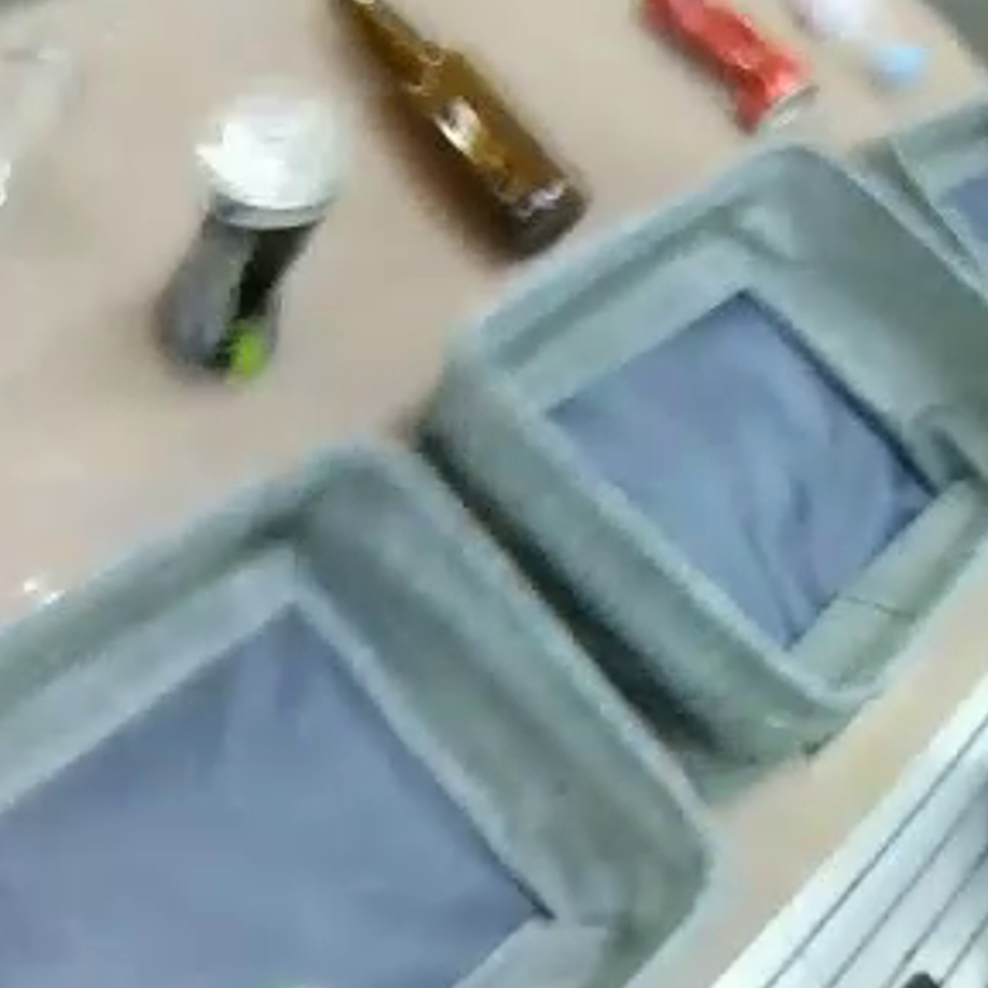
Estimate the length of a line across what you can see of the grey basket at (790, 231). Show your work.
Actual span ≈ 23.7 cm
Edge pixels: (580, 247), (929, 616)
Span in the image = √((929 − 580)² + (616 − 247)²) = 508 px
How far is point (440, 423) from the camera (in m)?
0.503
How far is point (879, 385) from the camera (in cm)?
67.9
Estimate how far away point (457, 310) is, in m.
0.589
